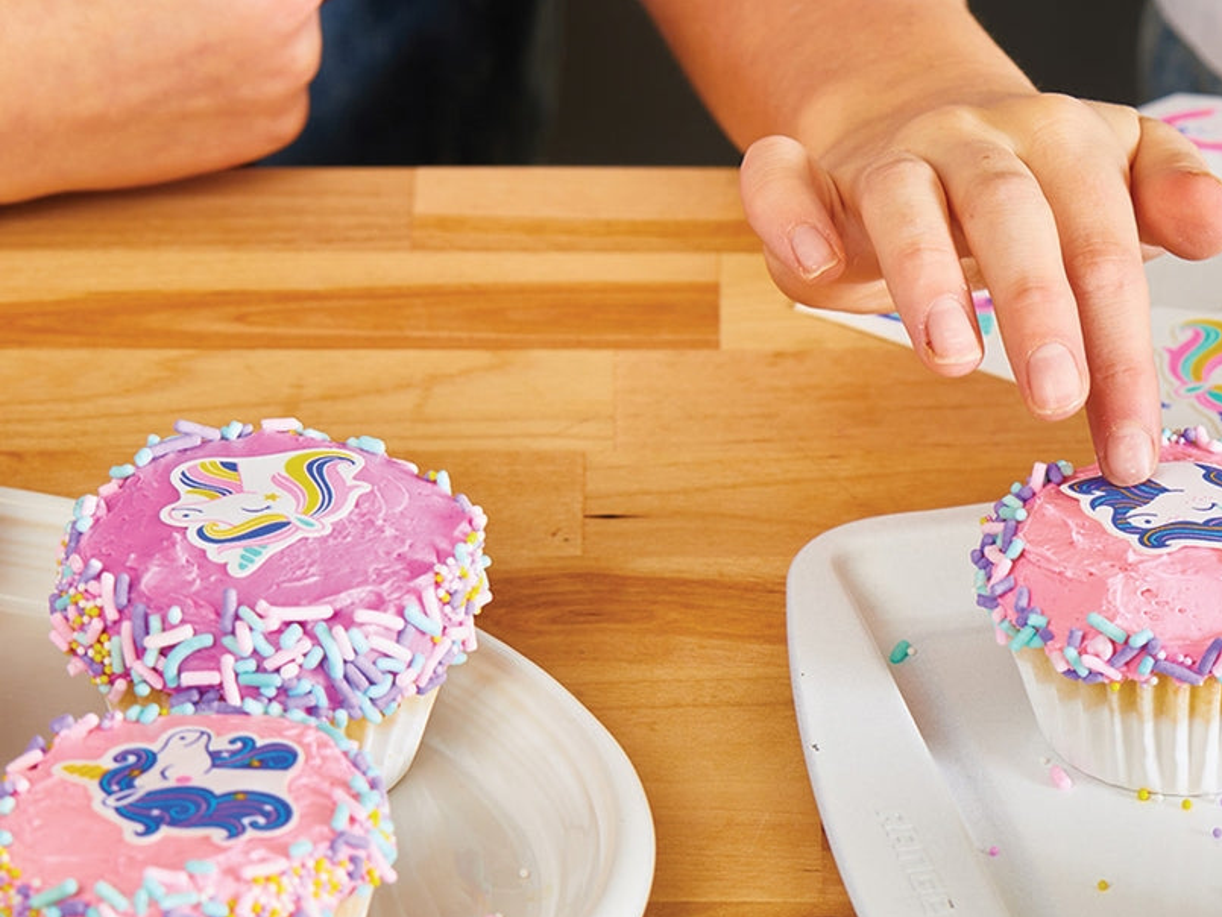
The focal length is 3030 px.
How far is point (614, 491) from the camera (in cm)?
66.7
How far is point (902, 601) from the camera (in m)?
0.623
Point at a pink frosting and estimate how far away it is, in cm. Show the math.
Location: (272, 574)
Edges: (59, 574), (488, 580)
Size in pixels = sqrt((488 - 59)^2 + (580 - 574)^2) = 429 px
Physical size ≈ 7.9 cm
Depth = focal length * physical size / size in pixels = 3030 * 7.9 / 429 = 55.8 cm
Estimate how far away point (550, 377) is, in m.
0.704
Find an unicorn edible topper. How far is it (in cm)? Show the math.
Location: (193, 784)
Edges: (61, 768), (289, 784)
Size in pixels = sqrt((289 - 61)^2 + (784 - 768)^2) = 229 px
Physical size ≈ 3.9 cm
Depth = focal length * physical size / size in pixels = 3030 * 3.9 / 229 = 51.6 cm
